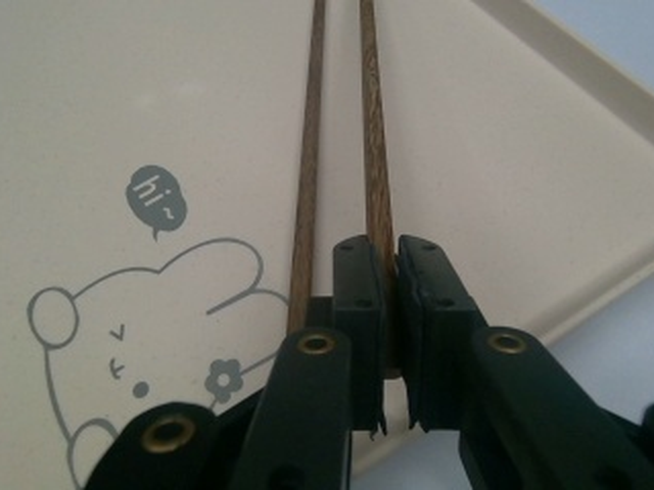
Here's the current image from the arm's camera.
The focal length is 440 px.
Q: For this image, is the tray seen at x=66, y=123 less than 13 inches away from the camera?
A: Yep.
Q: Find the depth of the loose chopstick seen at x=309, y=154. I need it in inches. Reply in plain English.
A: Seen from the camera, the loose chopstick seen at x=309, y=154 lies at a depth of 6.7 inches.
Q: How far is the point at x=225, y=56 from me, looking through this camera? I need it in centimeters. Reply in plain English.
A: The distance between the lens and the point at x=225, y=56 is 19.9 centimeters.
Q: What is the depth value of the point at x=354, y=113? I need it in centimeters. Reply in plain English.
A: The estimated depth of the point at x=354, y=113 from the camera is 18.0 centimeters.
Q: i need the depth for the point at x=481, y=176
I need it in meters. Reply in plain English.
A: Seen from the camera, the point at x=481, y=176 lies at a depth of 0.162 meters.
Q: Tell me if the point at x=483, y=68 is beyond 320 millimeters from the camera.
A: Nope.
